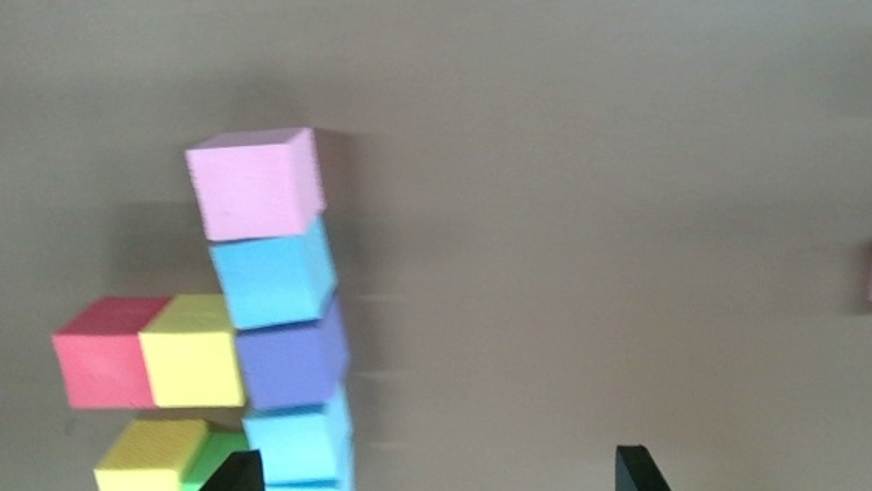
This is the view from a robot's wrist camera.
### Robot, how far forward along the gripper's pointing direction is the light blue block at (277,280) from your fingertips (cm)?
About 23.7 centimeters

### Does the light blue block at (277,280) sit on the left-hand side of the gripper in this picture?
Yes

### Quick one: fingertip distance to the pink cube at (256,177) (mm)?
About 263 millimeters

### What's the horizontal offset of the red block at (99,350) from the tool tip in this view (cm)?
25.3 centimeters left

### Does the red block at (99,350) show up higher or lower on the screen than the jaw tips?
Higher

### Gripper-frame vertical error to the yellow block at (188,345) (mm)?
41 millimeters down

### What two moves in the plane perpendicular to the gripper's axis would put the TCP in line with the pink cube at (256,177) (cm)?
12.7 centimeters left, then 7.5 centimeters up

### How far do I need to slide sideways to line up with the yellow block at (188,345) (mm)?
189 millimeters left

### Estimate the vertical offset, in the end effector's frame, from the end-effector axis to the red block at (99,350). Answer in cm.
4.5 centimeters down

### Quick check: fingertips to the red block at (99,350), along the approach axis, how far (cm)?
About 24.7 centimeters

